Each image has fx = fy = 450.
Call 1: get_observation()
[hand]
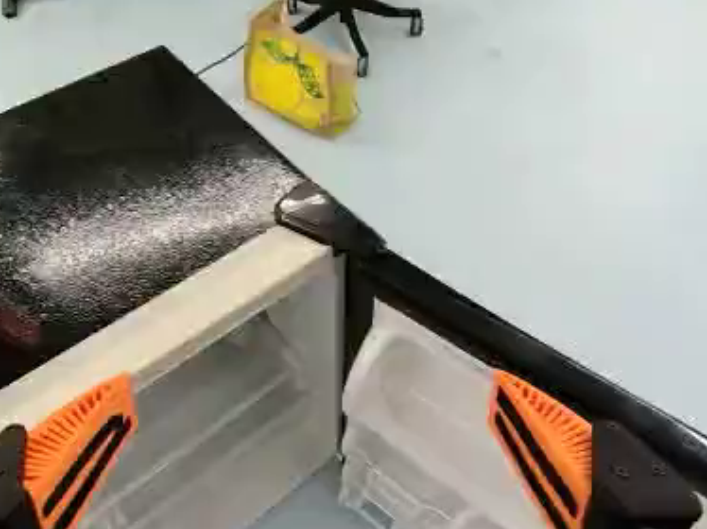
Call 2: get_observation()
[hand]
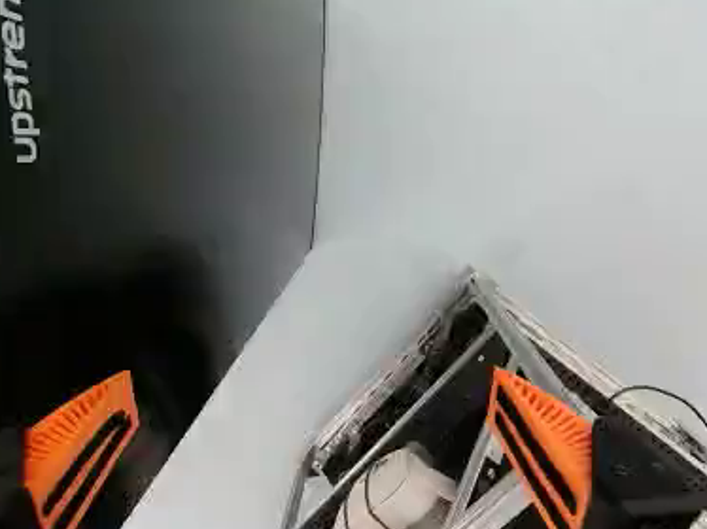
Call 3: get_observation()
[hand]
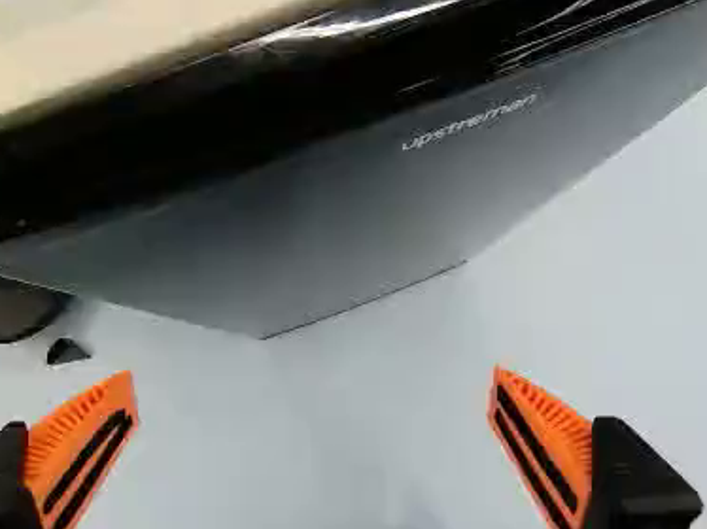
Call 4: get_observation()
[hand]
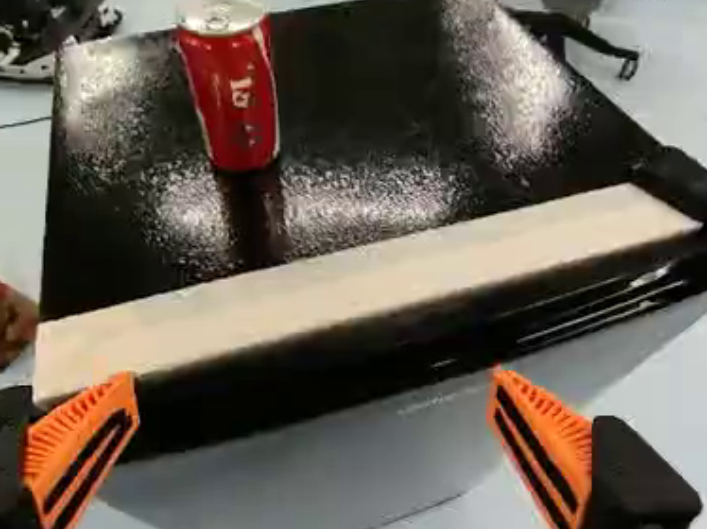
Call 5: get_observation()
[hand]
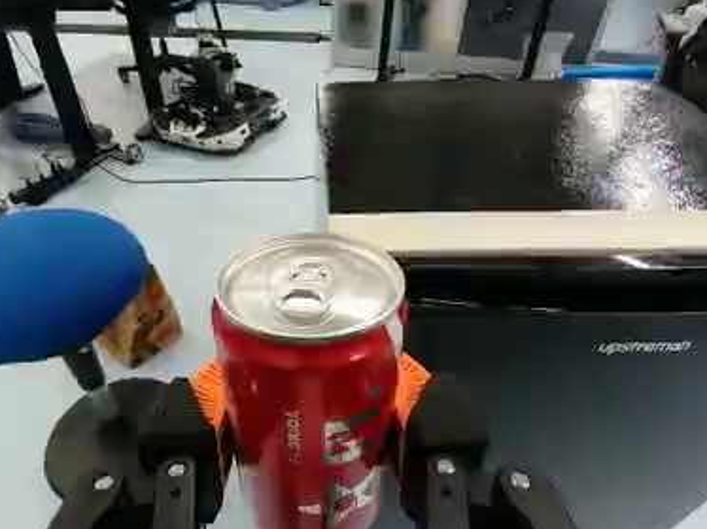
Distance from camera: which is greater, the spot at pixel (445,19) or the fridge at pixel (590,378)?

Of the spot at pixel (445,19) and the fridge at pixel (590,378), the one sitting further away is the spot at pixel (445,19).

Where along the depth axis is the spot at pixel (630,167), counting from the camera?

The depth at the spot at pixel (630,167) is 0.469 meters.

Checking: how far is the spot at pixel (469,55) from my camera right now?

In camera coordinates, the spot at pixel (469,55) has a depth of 3.183 meters.

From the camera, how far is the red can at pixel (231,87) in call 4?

The red can at pixel (231,87) in call 4 is at a depth of 0.284 meters.

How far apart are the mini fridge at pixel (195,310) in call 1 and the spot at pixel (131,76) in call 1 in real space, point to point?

In the real scene, the mini fridge at pixel (195,310) in call 1 and the spot at pixel (131,76) in call 1 are separated by 0.350 meters, point to point.

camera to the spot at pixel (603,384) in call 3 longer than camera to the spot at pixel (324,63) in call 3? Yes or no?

Yes

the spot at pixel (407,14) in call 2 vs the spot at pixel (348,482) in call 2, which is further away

Of the spot at pixel (407,14) in call 2 and the spot at pixel (348,482) in call 2, the one farther from the camera is the spot at pixel (407,14) in call 2.

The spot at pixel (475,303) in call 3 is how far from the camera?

The spot at pixel (475,303) in call 3 has a depth from the camera of 0.959 meters.

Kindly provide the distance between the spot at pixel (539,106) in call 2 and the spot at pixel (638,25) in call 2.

The estimated distance from the spot at pixel (638,25) in call 2 to the spot at pixel (539,106) in call 2 is 0.185 meters.

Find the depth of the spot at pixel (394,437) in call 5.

The spot at pixel (394,437) in call 5 is at a depth of 0.151 meters.

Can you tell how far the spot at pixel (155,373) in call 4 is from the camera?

From the look of it, the spot at pixel (155,373) in call 4 is 0.236 meters from the camera.

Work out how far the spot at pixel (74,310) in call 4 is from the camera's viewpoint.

The depth at the spot at pixel (74,310) in call 4 is 0.261 meters.

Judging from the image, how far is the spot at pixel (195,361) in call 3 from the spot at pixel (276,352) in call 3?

Measured point to point, the spot at pixel (195,361) in call 3 and the spot at pixel (276,352) in call 3 are 0.167 meters apart.

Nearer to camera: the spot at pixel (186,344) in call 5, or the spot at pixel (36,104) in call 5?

When the spot at pixel (186,344) in call 5 and the spot at pixel (36,104) in call 5 are compared by distance to the camera, the closer is the spot at pixel (186,344) in call 5.

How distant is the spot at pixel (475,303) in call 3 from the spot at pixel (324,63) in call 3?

The straight-line distance between the spot at pixel (324,63) in call 3 and the spot at pixel (475,303) in call 3 is 0.841 meters.

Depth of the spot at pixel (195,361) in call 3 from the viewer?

From the look of it, the spot at pixel (195,361) in call 3 is 0.883 meters from the camera.

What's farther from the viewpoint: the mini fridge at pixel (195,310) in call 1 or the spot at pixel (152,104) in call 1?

Between the spot at pixel (152,104) in call 1 and the mini fridge at pixel (195,310) in call 1, the one that lies farther from the camera is the spot at pixel (152,104) in call 1.

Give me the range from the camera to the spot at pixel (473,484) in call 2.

The depth of the spot at pixel (473,484) in call 2 is 0.421 meters.

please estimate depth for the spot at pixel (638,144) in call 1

From the look of it, the spot at pixel (638,144) in call 1 is 1.683 meters from the camera.

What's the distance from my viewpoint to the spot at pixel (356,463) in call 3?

In camera coordinates, the spot at pixel (356,463) in call 3 has a depth of 0.868 meters.

